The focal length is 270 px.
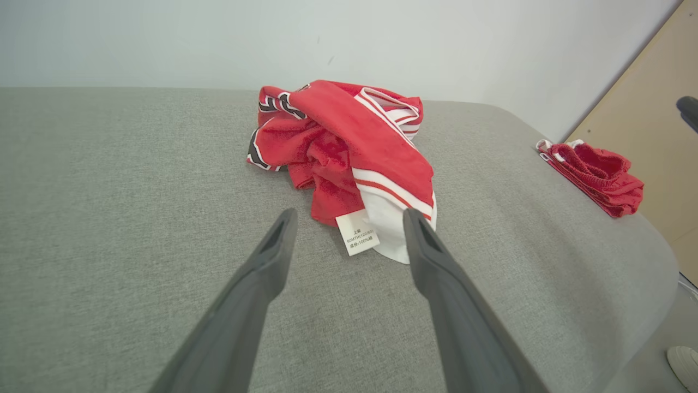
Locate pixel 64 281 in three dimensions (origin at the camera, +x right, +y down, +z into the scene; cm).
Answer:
(-15.9, 5.3, 14.1)

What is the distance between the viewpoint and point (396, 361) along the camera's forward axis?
166 mm

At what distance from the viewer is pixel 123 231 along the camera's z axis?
0.169 meters

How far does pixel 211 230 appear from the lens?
18.6cm

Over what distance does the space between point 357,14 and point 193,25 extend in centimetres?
28.7

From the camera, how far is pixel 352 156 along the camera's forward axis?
180 mm

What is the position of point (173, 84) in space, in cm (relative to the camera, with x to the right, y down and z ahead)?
(-30.6, -18.2, 46.0)

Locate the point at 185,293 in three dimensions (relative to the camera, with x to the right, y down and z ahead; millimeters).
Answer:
(-95, 62, 155)

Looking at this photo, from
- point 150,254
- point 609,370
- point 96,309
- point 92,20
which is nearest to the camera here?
point 96,309

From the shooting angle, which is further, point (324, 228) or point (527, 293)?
point (527, 293)

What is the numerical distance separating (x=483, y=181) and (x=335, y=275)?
0.759 feet

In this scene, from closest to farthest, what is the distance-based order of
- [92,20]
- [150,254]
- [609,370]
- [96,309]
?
[96,309]
[150,254]
[609,370]
[92,20]

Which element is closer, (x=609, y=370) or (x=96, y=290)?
(x=96, y=290)

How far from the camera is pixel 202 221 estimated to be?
18.8cm

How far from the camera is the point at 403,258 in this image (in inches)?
8.22

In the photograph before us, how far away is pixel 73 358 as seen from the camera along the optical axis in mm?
122

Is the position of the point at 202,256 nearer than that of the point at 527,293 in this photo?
Yes

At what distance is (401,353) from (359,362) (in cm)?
2.9

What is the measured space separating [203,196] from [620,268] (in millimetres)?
455

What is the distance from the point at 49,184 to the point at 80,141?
0.174ft

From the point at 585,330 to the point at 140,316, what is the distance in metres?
0.343

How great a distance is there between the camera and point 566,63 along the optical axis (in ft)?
2.717

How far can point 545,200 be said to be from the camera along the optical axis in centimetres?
33.7
